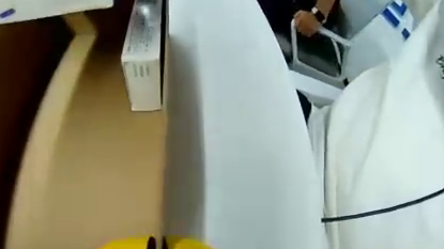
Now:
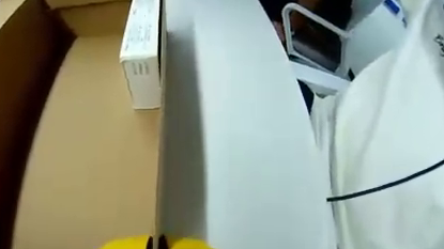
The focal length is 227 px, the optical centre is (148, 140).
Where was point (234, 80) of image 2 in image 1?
[233, 86]
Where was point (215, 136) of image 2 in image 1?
[213, 141]
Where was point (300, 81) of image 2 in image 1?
[298, 92]
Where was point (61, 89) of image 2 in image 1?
[60, 86]
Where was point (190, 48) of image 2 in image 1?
[191, 52]
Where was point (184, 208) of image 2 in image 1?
[179, 212]
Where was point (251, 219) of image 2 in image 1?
[246, 225]
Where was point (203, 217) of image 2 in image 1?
[198, 221]
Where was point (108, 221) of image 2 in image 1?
[103, 222]
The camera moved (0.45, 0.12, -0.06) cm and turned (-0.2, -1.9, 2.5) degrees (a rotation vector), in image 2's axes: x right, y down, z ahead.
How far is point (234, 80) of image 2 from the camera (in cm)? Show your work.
In image 1: (233, 86)
Lens distortion: too large to triangulate
Estimated depth ≈ 23.5 cm
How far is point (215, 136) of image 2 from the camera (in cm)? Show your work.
In image 1: (213, 141)
Lens distortion: small
With the camera's turn undone = (213, 141) rotated by (0.2, 1.9, -2.5) degrees = (221, 137)
Parallax in x = 221 − 215 = 6 px, too small to triangulate
Estimated depth ≈ 20.5 cm
